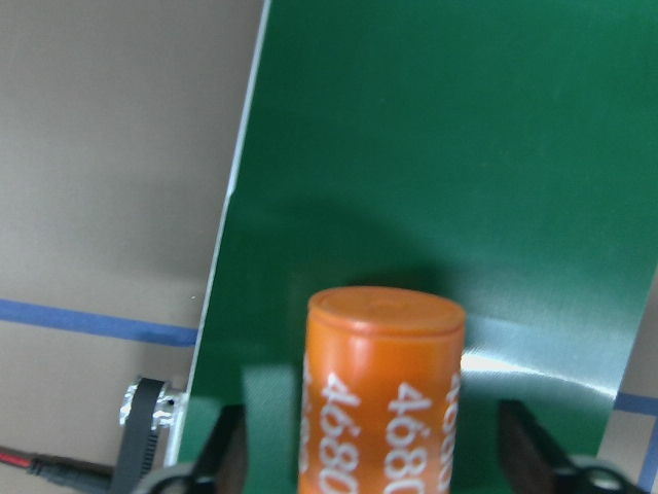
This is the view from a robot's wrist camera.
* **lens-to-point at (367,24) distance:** 15.0 centimetres.
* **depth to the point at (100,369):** 22.9 centimetres.
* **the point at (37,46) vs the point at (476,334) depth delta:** 4.0 centimetres.
